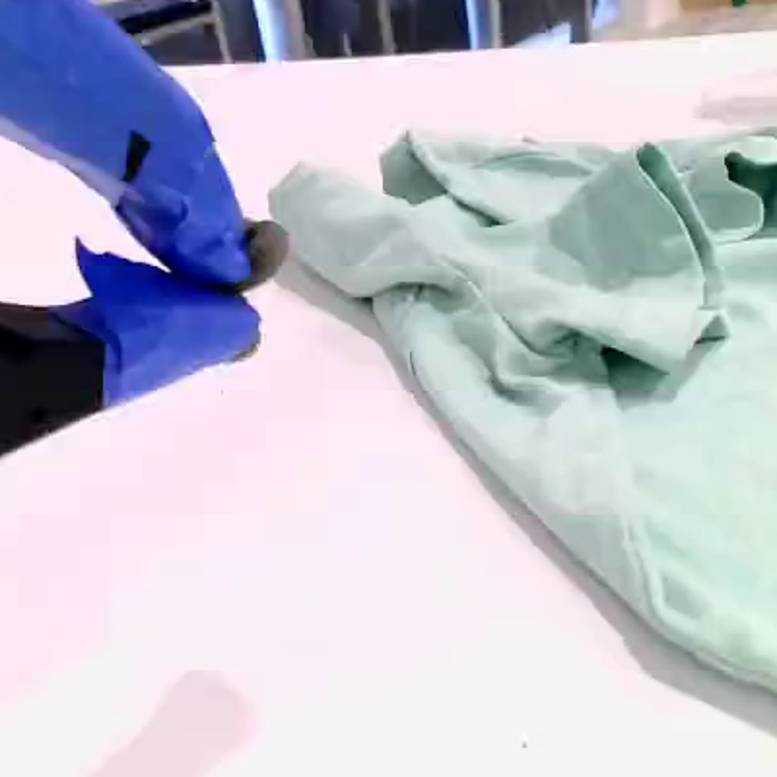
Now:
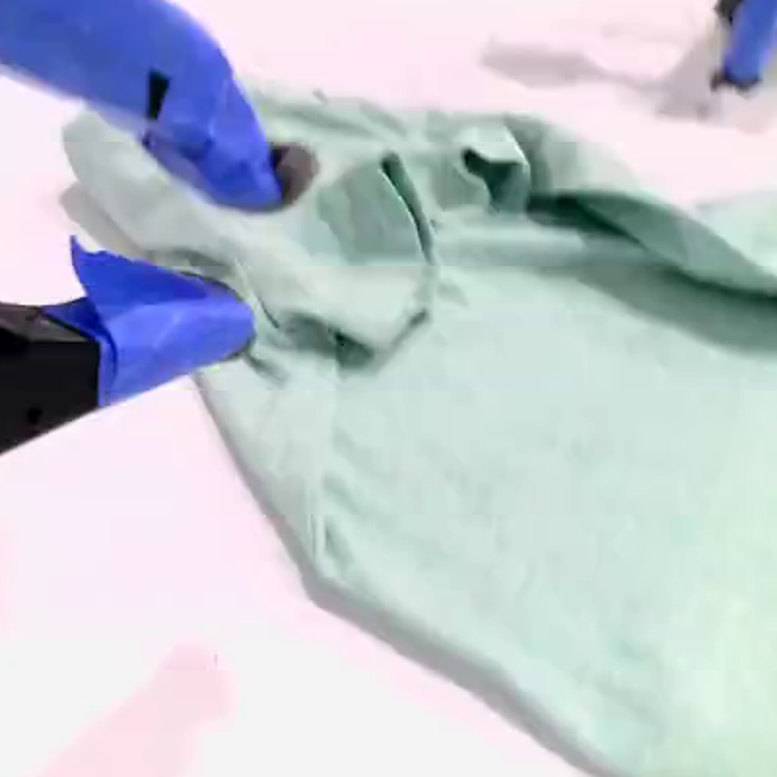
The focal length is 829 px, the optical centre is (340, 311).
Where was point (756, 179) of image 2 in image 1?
out of view
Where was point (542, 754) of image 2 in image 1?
out of view
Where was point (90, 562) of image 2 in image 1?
[326, 719]
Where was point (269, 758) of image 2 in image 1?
out of view
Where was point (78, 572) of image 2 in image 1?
[313, 730]
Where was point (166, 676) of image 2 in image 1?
out of view
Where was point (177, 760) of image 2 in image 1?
out of view
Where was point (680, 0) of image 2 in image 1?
out of view
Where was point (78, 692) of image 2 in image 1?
out of view
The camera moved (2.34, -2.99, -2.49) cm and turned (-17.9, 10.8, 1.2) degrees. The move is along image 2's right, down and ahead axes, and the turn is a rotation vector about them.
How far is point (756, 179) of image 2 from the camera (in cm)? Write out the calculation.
Match in image 1: out of view, so can't triangulate
Depth by eye: about 27.5 cm
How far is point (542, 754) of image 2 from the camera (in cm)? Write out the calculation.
Match in image 1: out of view, so can't triangulate
Depth by eye: about 14.8 cm
